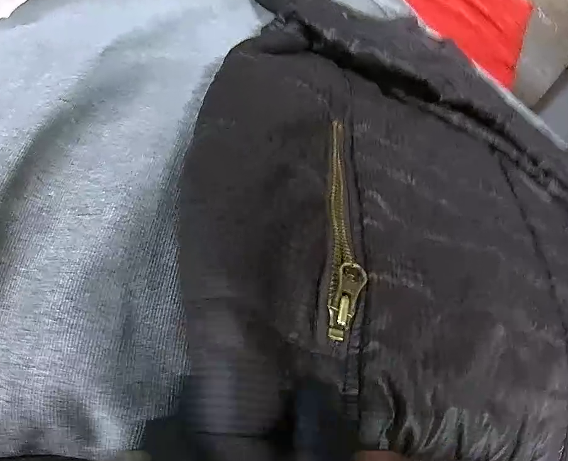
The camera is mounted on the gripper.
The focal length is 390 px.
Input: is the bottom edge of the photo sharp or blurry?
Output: it's blurry down there, with dark smudgy shapes along the bottom edge.
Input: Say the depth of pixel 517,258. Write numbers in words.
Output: Twenty-one centimetres.
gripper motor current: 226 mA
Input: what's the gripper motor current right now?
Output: the gripper motor current is 226 mA.
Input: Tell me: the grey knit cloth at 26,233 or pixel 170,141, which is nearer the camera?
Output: The grey knit cloth at 26,233.
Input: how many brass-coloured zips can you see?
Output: just one
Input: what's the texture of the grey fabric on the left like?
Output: finely ribbed with soft folds
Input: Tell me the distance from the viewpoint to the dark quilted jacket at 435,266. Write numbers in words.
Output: Seventeen centimetres.
